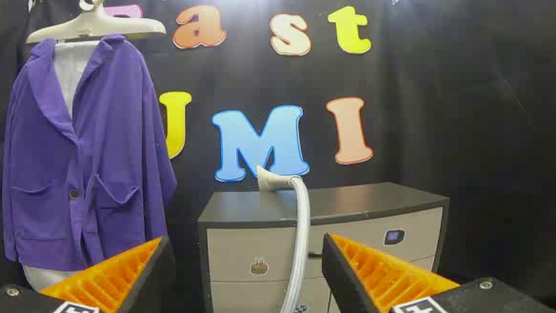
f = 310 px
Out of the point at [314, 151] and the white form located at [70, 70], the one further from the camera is the point at [314, 151].
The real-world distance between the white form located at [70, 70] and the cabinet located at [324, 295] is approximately 782 mm.
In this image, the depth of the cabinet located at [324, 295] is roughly 605 mm.
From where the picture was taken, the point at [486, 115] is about 794 mm away.
